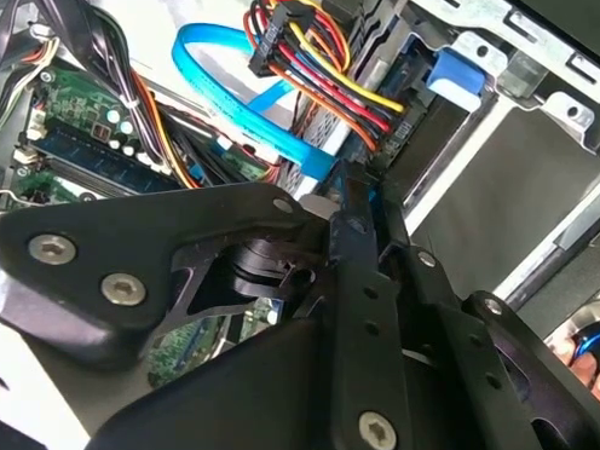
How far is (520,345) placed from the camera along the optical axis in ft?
0.346

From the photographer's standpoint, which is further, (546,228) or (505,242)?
(505,242)

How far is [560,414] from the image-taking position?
0.094 m

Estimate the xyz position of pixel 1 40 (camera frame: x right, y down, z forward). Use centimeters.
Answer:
(-13.0, -8.1, 21.5)

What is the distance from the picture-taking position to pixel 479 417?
7.3 cm

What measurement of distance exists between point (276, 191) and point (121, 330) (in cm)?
5.7

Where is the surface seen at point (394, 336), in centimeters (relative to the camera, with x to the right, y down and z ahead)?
(1.6, 1.9, 8.1)

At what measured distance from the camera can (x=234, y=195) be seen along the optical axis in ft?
0.346

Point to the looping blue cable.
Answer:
(236, 104)

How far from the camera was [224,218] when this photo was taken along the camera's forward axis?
0.318ft

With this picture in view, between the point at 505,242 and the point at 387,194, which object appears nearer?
the point at 387,194

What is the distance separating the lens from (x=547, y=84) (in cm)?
14.1

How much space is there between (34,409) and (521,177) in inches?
8.39

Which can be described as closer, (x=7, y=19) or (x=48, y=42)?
(x=7, y=19)

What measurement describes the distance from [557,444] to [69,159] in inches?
11.14

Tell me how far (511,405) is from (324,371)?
0.033 meters

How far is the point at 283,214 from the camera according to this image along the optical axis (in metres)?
0.109

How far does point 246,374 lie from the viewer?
7.1 centimetres
